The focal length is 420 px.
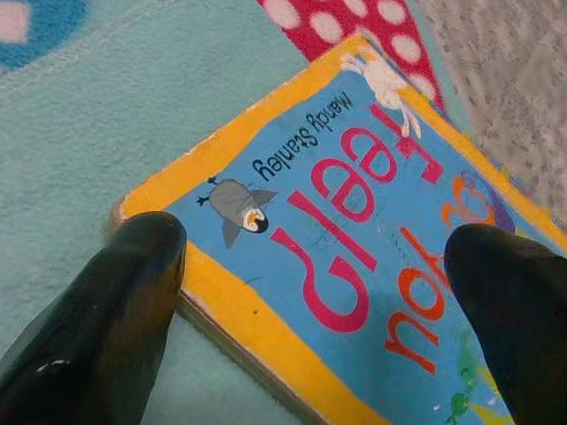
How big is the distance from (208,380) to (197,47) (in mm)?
108

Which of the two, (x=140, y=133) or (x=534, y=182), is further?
(x=534, y=182)

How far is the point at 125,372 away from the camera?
0.068m

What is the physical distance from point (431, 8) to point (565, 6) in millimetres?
227

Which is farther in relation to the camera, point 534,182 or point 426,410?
point 534,182

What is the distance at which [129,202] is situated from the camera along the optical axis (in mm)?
101

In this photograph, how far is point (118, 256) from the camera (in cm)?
7.4

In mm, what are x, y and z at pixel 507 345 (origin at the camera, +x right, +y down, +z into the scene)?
(42, 25, 78)

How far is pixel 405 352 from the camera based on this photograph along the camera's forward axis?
11.7cm

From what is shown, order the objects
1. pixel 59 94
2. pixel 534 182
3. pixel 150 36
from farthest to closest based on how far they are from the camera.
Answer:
1. pixel 534 182
2. pixel 150 36
3. pixel 59 94

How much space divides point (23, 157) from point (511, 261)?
0.113 m

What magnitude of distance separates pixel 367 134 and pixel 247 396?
9.8cm

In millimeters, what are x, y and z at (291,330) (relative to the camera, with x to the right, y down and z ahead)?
(2, 29, 104)

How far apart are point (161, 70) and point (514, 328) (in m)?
0.120

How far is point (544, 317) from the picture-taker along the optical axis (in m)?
0.067

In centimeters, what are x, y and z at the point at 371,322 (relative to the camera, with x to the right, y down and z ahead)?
(2.5, 3.0, 11.6)

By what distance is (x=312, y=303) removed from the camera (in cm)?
11.1

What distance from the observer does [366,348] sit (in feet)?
0.367

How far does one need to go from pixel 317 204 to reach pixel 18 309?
0.262 feet

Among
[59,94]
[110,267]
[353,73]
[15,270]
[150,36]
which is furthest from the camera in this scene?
[353,73]

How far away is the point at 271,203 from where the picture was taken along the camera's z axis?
0.120 metres

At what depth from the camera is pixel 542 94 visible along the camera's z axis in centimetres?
28.0

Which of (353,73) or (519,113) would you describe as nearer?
(353,73)
